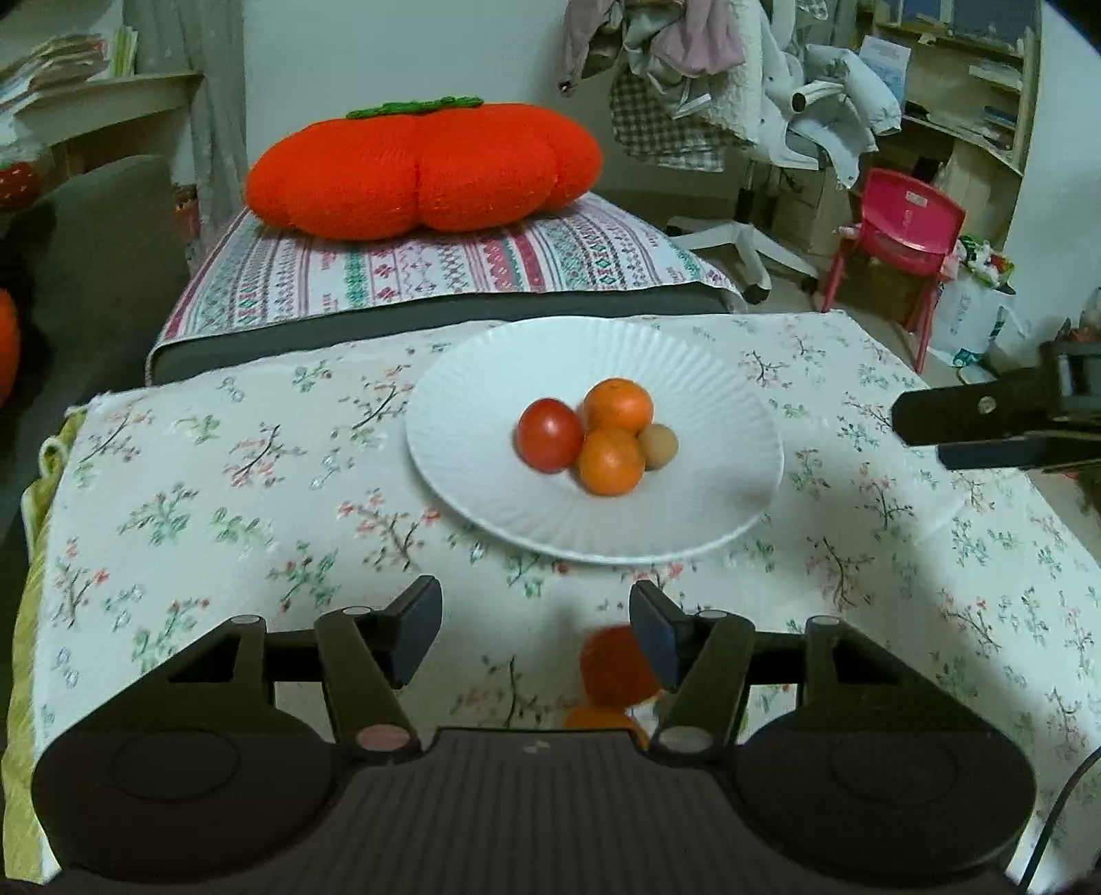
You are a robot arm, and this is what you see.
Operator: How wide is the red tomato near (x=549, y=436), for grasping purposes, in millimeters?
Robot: 37mm
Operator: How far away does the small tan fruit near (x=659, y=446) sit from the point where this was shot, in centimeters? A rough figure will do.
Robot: 28cm
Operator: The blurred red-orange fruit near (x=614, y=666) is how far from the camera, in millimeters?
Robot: 188mm
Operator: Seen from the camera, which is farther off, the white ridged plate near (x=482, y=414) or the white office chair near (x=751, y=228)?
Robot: the white office chair
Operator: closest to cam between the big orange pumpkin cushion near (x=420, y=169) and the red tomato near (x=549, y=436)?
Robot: the red tomato
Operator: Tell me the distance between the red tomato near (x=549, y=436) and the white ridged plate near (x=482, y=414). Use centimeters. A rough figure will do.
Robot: 5cm
